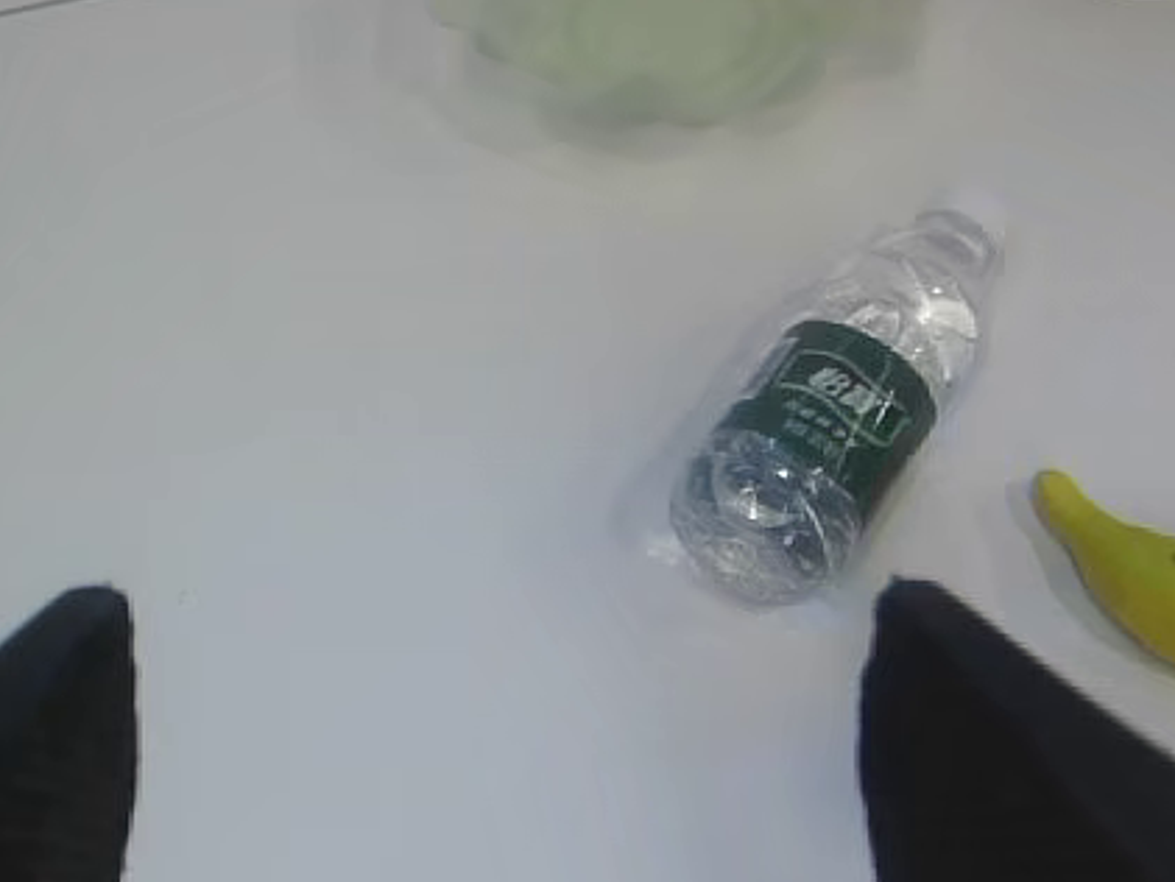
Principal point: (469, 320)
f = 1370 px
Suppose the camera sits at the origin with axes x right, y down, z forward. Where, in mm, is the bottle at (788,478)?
(102, 51, 442)
